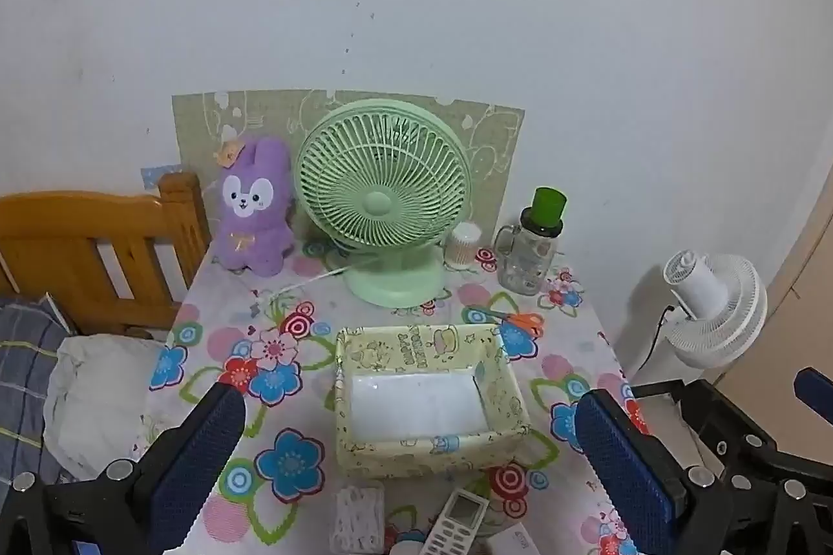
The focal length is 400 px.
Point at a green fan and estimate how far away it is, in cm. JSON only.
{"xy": [383, 177], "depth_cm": 43.3}
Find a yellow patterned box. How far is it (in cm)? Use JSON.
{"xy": [415, 349], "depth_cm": 48.6}
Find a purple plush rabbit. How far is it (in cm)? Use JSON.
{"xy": [254, 238], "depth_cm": 60.7}
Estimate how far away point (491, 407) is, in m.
0.46
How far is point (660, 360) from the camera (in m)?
1.22
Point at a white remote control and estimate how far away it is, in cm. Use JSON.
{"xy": [448, 544], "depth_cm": 32.5}
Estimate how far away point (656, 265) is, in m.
0.88
